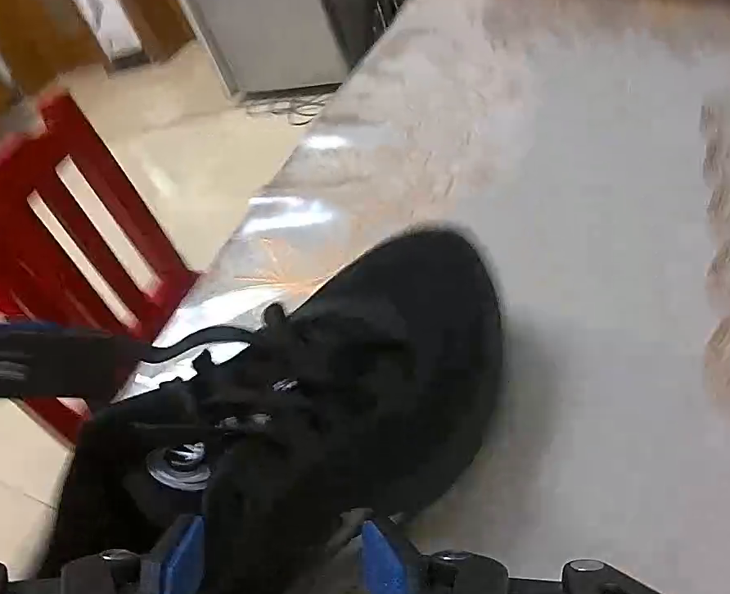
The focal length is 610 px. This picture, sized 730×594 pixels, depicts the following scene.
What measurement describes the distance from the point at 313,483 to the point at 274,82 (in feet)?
7.405

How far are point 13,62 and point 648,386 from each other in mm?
4154

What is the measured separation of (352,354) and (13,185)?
655 mm

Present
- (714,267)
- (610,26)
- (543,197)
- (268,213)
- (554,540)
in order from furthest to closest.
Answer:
(610,26) > (268,213) > (543,197) > (714,267) > (554,540)

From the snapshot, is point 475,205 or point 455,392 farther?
point 475,205

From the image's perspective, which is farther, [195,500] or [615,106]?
[615,106]

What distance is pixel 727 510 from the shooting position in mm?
229

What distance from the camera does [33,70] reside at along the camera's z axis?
11.268 feet

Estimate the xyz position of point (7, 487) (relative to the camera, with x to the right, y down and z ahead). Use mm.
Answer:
(-911, 472, 1315)

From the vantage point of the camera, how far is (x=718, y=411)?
0.263 m

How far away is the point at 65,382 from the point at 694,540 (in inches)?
10.11

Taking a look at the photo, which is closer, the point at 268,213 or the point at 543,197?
the point at 543,197

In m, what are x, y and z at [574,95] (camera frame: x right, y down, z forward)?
(0.179, -0.172, 0.476)

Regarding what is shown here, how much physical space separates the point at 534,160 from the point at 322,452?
30.5 centimetres

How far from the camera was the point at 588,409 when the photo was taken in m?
0.284

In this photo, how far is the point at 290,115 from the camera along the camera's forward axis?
2.170 meters

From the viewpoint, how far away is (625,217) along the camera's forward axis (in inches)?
14.43

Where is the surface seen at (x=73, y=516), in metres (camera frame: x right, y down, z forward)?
(-0.098, 0.072, 0.179)

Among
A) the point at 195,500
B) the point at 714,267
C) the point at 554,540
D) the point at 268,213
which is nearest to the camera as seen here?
the point at 195,500

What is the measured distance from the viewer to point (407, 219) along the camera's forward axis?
0.414 m

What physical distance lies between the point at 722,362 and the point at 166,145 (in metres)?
2.348

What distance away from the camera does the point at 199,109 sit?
245.7cm

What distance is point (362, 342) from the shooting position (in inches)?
9.67
